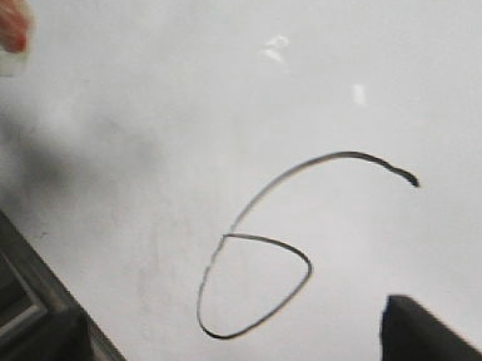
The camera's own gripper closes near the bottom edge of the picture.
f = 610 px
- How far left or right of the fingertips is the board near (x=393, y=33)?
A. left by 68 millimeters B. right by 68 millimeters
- B
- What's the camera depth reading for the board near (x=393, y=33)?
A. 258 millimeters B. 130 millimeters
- A
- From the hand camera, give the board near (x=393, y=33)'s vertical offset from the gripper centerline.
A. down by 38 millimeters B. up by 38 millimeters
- B
